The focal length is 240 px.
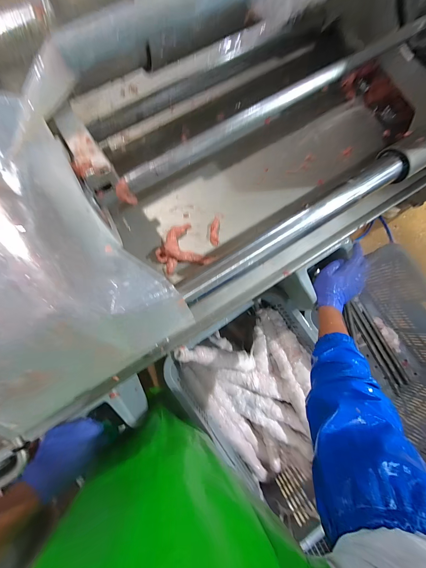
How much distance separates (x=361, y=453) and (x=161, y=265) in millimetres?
397

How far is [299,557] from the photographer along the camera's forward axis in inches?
7.39

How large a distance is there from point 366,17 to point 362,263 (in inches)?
18.83

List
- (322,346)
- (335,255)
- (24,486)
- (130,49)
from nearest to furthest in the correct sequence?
(130,49) → (24,486) → (322,346) → (335,255)

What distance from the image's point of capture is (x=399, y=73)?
1.527ft

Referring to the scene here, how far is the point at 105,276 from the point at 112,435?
16.24 inches

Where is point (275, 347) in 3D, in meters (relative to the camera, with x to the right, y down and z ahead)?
(0.175, 0.178, 0.677)

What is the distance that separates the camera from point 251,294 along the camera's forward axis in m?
0.49

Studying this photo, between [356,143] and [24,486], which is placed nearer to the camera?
[24,486]

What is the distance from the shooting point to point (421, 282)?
29.41 inches

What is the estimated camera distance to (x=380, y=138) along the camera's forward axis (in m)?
0.57

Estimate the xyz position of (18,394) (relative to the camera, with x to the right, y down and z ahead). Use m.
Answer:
(-0.155, 0.088, 0.193)

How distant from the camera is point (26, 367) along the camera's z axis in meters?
0.19

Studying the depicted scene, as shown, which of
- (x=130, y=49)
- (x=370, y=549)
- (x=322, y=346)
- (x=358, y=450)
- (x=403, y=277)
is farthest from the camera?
(x=403, y=277)

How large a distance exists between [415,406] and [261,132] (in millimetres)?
964

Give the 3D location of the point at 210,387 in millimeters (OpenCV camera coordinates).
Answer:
(-7, 288, 672)

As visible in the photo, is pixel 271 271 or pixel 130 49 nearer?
pixel 130 49

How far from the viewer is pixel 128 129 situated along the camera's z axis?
513 millimetres

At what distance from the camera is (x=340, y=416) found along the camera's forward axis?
1.004 feet

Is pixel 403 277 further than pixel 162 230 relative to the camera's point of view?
Yes

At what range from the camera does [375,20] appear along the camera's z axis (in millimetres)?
467

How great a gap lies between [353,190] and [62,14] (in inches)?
18.55

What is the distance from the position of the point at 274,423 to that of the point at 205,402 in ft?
0.69
